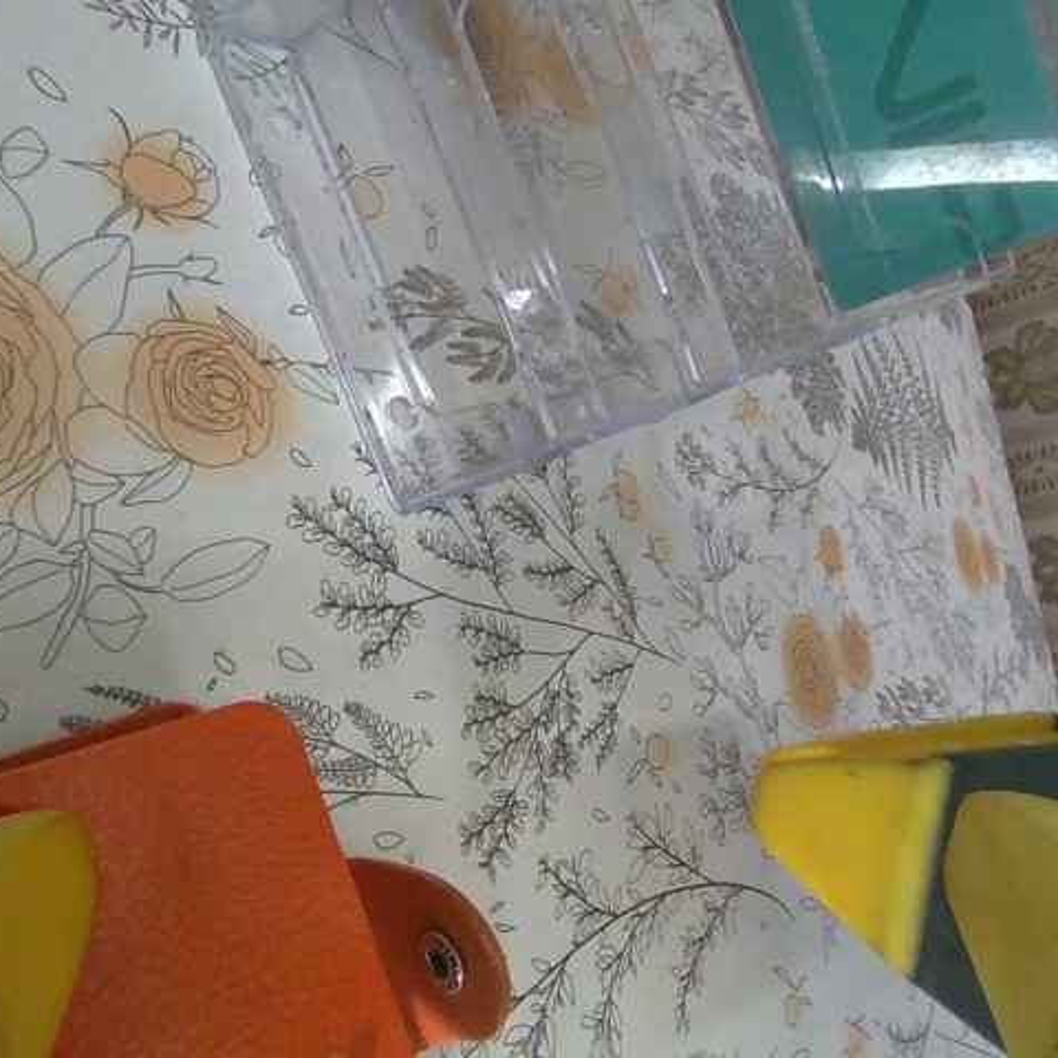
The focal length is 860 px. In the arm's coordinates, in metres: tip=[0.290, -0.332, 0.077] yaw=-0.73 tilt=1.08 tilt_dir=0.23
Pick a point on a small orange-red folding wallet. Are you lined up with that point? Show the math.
Small orange-red folding wallet: at (210, 882)
Where the gripper would land if lowered vertically: (327, 846)
Gap right in the picture: about -0.016 m
Gap up in the picture: about -0.005 m
Picture right, in the arm's axes = (cos(yaw), sin(yaw)) = (cos(-0.73), sin(-0.73)) = (0.745, -0.667)
Picture up, in the arm's axes = (-sin(yaw), cos(yaw)) = (0.667, 0.745)
Move = gap right * picture right + gap up * picture up = -0.016 * (0.745, -0.667) + (-0.005) * (0.667, 0.745) = (-0.015, 0.007) m
Goal = tip + move = (0.290, -0.332) + (-0.015, 0.007) = (0.275, -0.325) m
Distance to move = sqrt((-0.015)^2 + 0.007^2) = 0.017 m
Lined up (within 0.02 m)? 0.017 < 0.02, so yes
